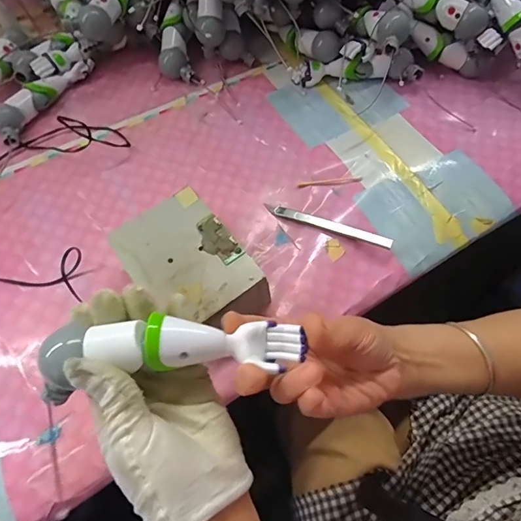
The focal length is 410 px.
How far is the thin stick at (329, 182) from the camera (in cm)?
45.0
